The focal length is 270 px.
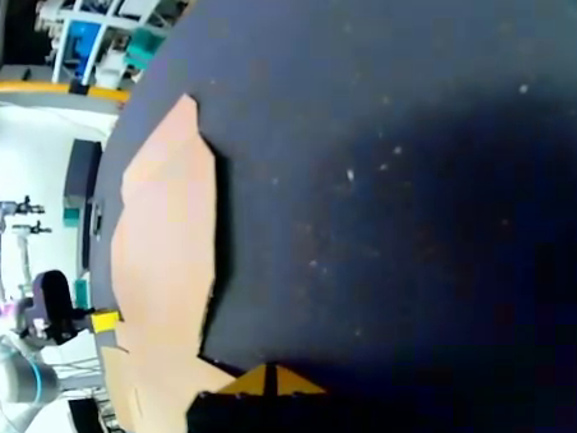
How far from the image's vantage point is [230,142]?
13.1cm

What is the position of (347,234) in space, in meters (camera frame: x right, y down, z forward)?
(0.018, 0.005, 0.080)

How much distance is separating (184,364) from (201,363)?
0.95 inches

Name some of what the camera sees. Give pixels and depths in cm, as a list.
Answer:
- blank (166,217): 17.4 cm

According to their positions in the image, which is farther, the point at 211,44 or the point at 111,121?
the point at 111,121

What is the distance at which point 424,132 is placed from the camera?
6.6 cm

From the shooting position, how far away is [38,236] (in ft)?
6.47

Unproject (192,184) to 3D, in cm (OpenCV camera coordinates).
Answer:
(-5.6, -2.0, 15.0)

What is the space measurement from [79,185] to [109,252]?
104.3 centimetres

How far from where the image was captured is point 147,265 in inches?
7.79

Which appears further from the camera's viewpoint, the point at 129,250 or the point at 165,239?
the point at 129,250

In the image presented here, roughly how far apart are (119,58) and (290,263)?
3.04 meters

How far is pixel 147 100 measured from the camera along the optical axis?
11.83 inches

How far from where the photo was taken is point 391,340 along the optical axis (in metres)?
0.06

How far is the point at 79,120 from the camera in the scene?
99.08 inches

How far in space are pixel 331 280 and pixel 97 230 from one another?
0.58 meters

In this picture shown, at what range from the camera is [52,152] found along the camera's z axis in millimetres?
2203
